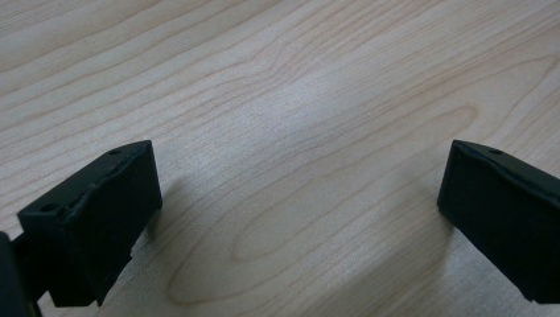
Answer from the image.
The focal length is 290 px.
Comparing how far the spot at pixel (x=321, y=77) and the spot at pixel (x=160, y=237) are from the camera, the nearer is the spot at pixel (x=160, y=237).
Comparing how far the spot at pixel (x=404, y=15) and the spot at pixel (x=62, y=168) are from the camera, the nearer is the spot at pixel (x=62, y=168).
From where the picture was taken, the spot at pixel (x=173, y=192) is about 0.100 metres away.
